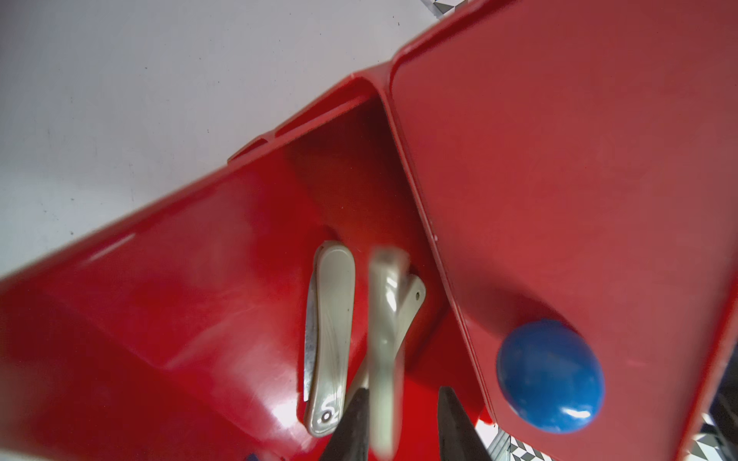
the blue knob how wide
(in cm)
3.0

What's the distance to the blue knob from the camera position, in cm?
7.7

